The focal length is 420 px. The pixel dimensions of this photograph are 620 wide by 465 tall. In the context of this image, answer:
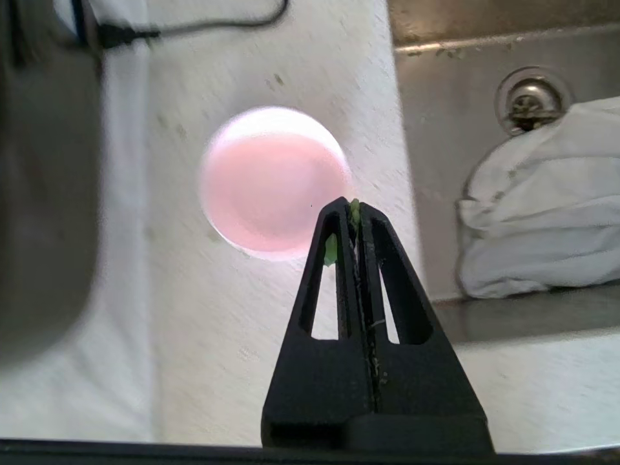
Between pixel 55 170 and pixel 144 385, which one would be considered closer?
pixel 55 170

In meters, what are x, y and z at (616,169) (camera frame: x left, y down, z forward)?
(-0.469, -0.097, 0.627)

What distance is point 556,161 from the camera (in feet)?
2.08

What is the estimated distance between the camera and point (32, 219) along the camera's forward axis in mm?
248

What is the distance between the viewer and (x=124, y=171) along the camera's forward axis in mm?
389

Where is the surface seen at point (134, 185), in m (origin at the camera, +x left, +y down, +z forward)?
(0.164, -0.045, 0.391)

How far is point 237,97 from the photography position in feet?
1.32

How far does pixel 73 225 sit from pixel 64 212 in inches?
0.65

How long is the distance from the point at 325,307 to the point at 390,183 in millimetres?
131

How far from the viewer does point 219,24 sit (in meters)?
0.41

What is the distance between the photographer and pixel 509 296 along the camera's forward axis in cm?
60.1

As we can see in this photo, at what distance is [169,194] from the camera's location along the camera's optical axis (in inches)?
15.56

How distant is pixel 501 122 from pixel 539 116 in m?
0.06

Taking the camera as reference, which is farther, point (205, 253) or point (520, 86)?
point (520, 86)

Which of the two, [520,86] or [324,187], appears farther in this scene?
[520,86]

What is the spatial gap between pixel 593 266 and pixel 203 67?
59.5 centimetres

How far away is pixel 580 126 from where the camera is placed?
0.64m

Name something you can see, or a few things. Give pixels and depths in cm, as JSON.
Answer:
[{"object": "bowl", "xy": [275, 183], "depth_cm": 38.7}, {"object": "sink", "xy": [544, 51], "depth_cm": 64.9}]
